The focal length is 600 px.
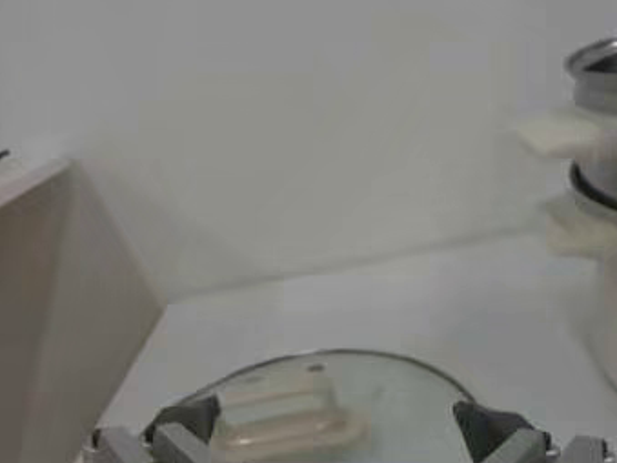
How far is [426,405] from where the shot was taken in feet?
1.440

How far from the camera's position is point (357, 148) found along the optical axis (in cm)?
67.4

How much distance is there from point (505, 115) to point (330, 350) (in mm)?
320

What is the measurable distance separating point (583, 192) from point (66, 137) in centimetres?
56.6

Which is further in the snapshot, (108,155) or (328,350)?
(108,155)

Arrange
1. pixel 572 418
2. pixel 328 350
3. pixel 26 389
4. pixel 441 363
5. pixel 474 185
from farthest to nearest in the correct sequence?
pixel 26 389 > pixel 474 185 > pixel 328 350 > pixel 441 363 > pixel 572 418

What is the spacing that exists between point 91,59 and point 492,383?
1.746 ft

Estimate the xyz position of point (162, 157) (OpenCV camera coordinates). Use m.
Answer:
(-0.168, -0.084, 0.698)

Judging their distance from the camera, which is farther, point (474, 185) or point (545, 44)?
point (474, 185)

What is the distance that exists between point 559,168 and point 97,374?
63.8cm

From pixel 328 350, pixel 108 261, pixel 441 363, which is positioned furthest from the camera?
pixel 108 261

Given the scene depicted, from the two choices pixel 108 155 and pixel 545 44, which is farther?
pixel 108 155

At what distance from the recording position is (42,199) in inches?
28.52

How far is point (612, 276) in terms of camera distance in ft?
1.198

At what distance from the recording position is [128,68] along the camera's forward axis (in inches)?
26.29

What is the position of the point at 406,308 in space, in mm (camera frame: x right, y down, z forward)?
(97, 76, 584)

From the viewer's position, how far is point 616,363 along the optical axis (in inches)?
15.23

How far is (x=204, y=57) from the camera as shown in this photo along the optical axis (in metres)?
0.657

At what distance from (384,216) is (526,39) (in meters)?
0.237

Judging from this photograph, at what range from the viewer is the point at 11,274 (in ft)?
2.504

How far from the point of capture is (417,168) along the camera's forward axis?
67.6 cm

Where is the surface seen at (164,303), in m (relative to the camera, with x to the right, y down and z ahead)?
(-0.183, 0.092, 0.761)

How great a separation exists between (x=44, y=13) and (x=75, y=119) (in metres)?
0.113
